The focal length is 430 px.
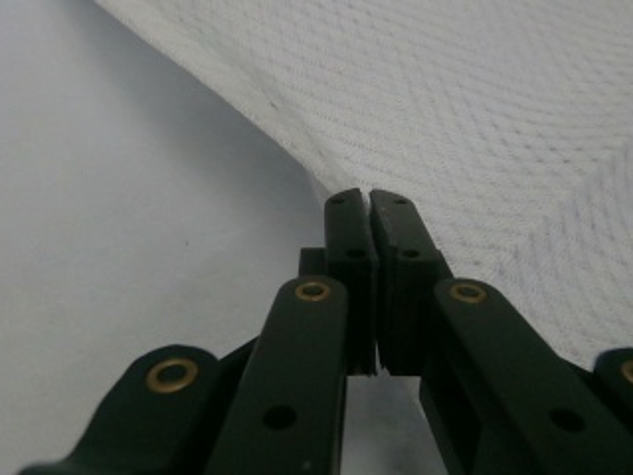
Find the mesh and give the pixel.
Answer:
(548, 127)

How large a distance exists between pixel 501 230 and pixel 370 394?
0.196 ft

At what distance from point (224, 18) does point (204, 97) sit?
35mm

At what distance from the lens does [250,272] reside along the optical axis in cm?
12.6

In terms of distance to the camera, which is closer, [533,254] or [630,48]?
[533,254]

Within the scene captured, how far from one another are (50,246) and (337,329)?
0.103 m

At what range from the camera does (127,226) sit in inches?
5.16

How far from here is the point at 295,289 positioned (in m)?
0.076

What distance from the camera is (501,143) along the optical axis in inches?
5.78

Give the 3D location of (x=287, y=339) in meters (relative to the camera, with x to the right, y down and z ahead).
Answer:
(-0.004, 0.015, 0.065)

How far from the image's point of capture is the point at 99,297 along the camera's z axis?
0.122m

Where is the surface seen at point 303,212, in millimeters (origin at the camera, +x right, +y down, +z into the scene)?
(-4, -7, 126)

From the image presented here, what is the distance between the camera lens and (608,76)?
172 mm

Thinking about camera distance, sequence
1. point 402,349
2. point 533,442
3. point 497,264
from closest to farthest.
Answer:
point 533,442 → point 402,349 → point 497,264

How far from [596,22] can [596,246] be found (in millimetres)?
124

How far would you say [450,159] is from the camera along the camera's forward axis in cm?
14.0

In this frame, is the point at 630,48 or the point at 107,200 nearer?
the point at 107,200

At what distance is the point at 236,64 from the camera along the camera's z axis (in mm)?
148
